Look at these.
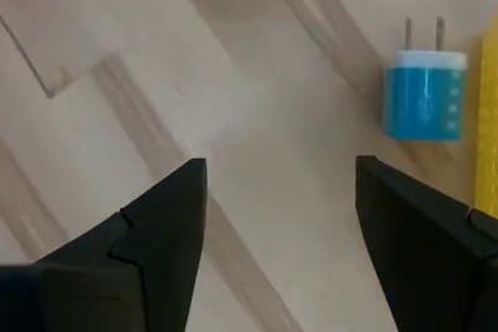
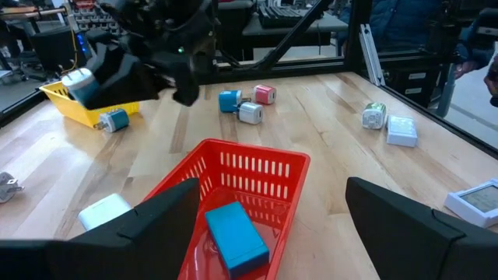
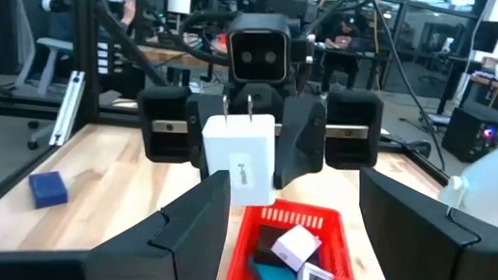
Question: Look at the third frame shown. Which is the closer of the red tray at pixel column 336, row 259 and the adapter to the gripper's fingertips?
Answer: The adapter

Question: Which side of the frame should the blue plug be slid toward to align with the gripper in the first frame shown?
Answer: Left

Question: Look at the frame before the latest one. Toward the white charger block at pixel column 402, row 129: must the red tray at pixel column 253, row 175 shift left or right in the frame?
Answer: Right

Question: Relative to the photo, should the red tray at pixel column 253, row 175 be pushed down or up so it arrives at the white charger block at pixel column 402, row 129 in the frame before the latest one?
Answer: Up

